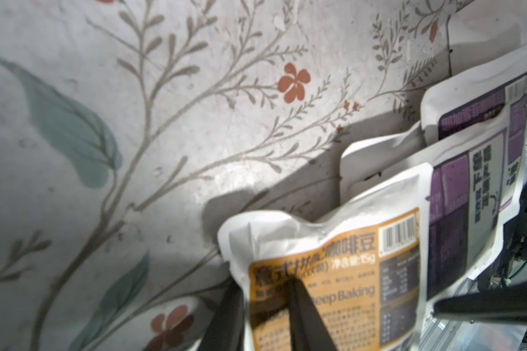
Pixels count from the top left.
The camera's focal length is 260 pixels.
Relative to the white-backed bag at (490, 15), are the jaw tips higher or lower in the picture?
In the picture, the jaw tips appear lower than the white-backed bag at (490, 15).
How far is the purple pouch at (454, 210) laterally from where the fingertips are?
Probably 9.3 cm right.
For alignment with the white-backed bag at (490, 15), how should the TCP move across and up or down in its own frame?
Jog 13.6 cm right and 8.4 cm up.
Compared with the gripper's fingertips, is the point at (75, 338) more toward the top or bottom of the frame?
The point at (75, 338) is closer to the bottom edge than the gripper's fingertips.
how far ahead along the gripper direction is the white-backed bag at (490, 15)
Around 10.9 cm forward.
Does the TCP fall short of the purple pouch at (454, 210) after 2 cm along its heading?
Yes
